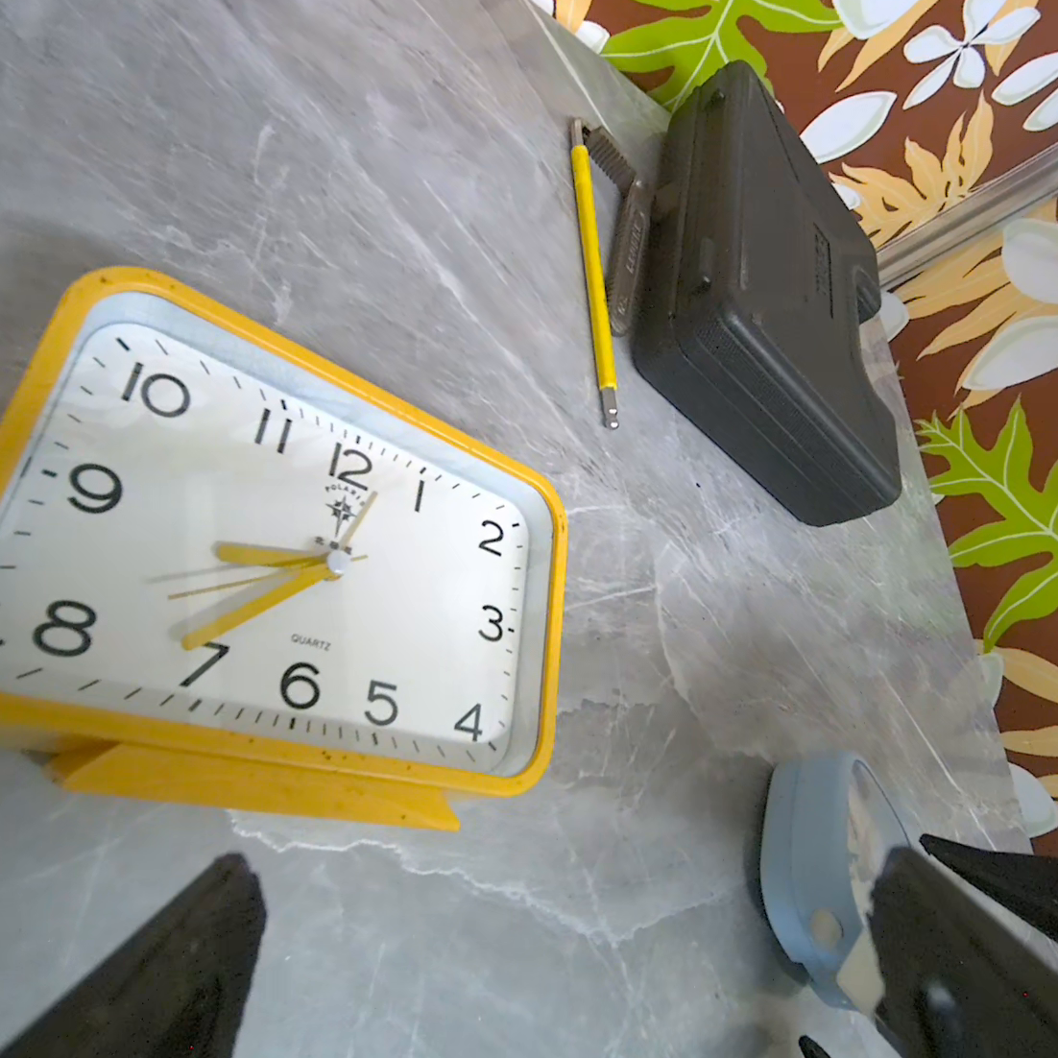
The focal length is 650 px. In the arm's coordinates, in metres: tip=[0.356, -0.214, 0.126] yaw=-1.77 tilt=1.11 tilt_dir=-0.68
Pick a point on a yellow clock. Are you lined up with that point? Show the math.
Yellow clock: pixel (238, 598)
Going straight down, the gripper lands at: (272, 877)
Offset right in the image ≈ -0.031 m
Offset up in the image ≈ 0.057 m
Image right, in the arm's axes = (cos(yaw), sin(yaw)) = (cos(-1.77), sin(-1.77)) = (-0.198, -0.980)
Image up, in the arm's axes = (-sin(yaw), cos(yaw)) = (0.980, -0.198)
Move = offset right × image right + offset up × image up = -0.031 × (-0.198, -0.980) + 0.057 × (0.980, -0.198) = (0.062, 0.019) m
New position = tip + move = (0.356, -0.214) + (0.062, 0.019) = (0.418, -0.195) m
Length of the move = √(0.062² + 0.019²) = 0.065 m
Lined up (within 0.02 m)? 0.065 ≥ 0.02, so no
